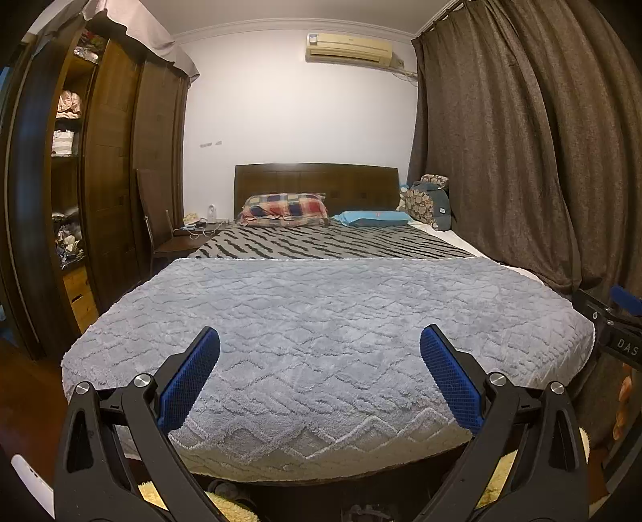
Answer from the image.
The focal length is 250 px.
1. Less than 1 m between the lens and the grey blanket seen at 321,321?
yep
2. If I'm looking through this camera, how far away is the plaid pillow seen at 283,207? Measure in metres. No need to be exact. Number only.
1.8
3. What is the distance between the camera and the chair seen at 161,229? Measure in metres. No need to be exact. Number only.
1.5
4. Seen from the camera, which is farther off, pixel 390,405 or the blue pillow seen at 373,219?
blue pillow seen at 373,219
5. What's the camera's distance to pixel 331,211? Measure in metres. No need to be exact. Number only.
2.2
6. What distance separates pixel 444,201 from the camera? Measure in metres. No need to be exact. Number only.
1.8
